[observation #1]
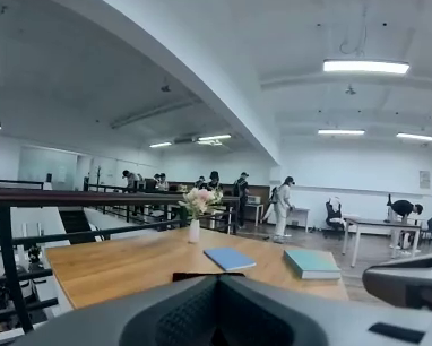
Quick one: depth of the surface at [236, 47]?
2.27 metres
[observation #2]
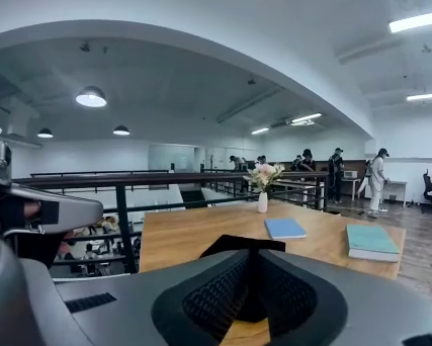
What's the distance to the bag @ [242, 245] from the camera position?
0.47 metres
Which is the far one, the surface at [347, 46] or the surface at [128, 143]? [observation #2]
the surface at [128, 143]
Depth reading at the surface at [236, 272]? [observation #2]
0.09 metres
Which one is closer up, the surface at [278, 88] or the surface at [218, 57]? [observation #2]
the surface at [218, 57]
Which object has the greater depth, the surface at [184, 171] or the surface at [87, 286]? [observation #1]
the surface at [184, 171]
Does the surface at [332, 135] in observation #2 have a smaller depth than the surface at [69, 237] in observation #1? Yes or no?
no
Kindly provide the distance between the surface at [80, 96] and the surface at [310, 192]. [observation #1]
6.81 metres
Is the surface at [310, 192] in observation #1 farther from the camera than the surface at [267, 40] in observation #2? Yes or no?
yes
